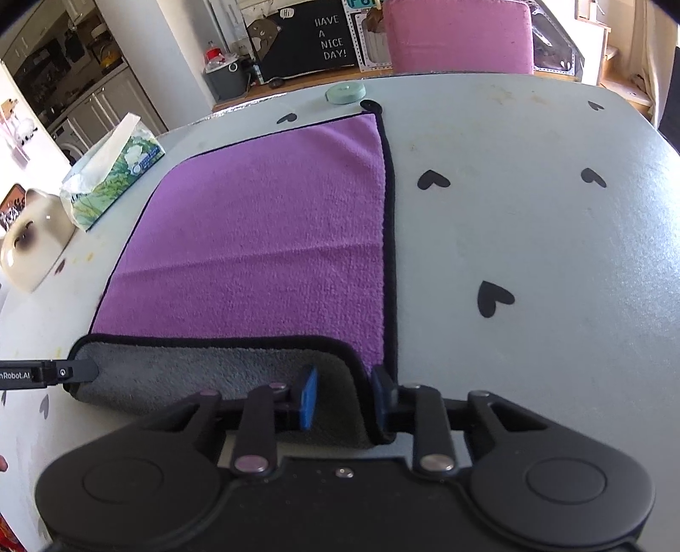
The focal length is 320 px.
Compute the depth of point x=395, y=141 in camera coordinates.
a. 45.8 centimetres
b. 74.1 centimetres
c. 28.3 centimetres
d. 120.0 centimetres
c.
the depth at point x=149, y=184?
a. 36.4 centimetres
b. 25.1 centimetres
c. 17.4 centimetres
a.
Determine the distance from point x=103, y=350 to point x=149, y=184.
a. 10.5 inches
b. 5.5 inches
a.
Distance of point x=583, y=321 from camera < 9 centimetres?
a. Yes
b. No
b.
